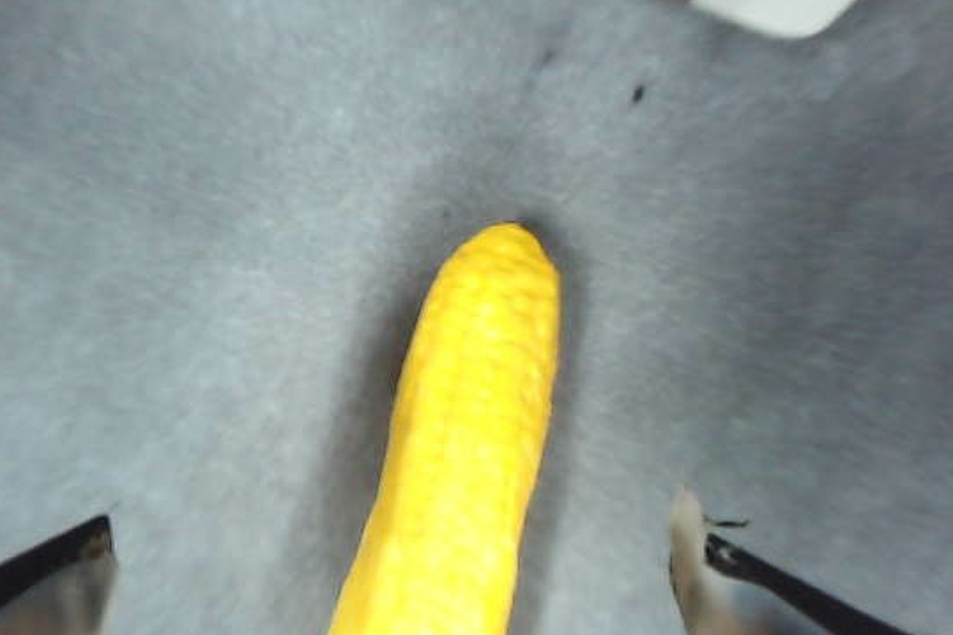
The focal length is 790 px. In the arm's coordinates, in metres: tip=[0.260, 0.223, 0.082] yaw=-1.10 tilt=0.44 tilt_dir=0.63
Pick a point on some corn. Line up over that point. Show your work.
Corn: pixel (458, 527)
Spot straight below the gripper: (411, 518)
Offset right in the image ≈ 0.010 m
Offset up in the image ≈ -0.002 m
Image right, in the arm's axes = (cos(yaw), sin(yaw)) = (cos(-1.10), sin(-1.10)) = (0.454, -0.891)
Image up, in the arm's axes = (-sin(yaw), cos(yaw)) = (0.891, 0.454)
Move = offset right × image right + offset up × image up = 0.010 × (0.454, -0.891) + (-0.002) × (0.891, 0.454) = (0.003, -0.010) m
Goal = tip + move = (0.260, 0.223) + (0.003, -0.010) = (0.263, 0.213) m
Distance to move = √(0.003² + (-0.010)²) = 0.010 m
Lined up before the move (within 0.02 m)? 0.010 < 0.02, so yes
